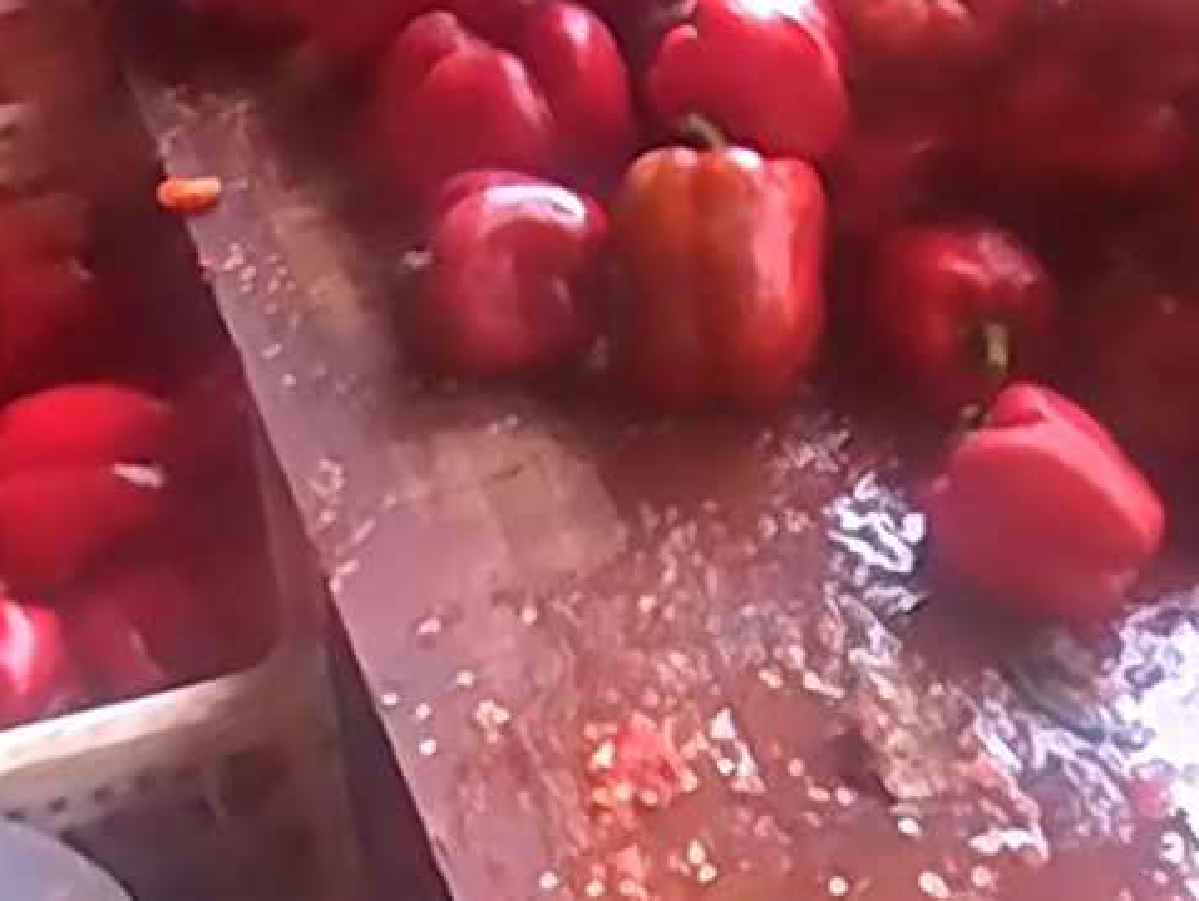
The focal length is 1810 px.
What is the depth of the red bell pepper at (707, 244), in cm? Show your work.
Edge pixels: (696, 114), (696, 403)
Physical size ≈ 11.0 cm
Size in pixels = 403 - 114 = 289 px
Distance = focal length · physical size / size in pixels = 1810 · 11.0 / 289 = 68.9 cm
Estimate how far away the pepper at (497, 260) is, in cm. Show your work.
Edge pixels: (506, 170), (506, 375)
Physical size ≈ 7.8 cm
Size in pixels = 375 - 170 = 205 px
Distance = focal length · physical size / size in pixels = 1810 · 7.8 / 205 = 68.9 cm
